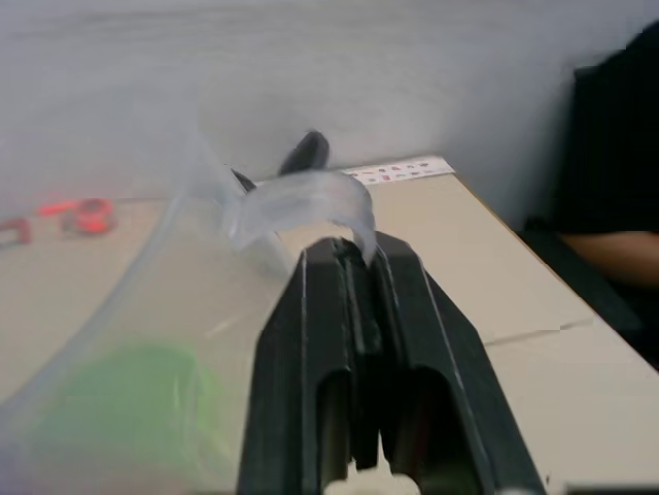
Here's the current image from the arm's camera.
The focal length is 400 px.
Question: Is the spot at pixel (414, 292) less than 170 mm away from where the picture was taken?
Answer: Yes.

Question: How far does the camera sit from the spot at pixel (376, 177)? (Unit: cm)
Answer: Approx. 68 cm.

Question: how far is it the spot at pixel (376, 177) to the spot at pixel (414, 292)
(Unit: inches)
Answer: Approx. 25 in.

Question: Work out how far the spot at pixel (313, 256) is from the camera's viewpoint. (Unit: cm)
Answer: Approx. 7 cm.

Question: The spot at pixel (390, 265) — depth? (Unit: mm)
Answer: Approx. 71 mm.

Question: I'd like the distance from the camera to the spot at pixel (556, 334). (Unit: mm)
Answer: Approx. 389 mm.

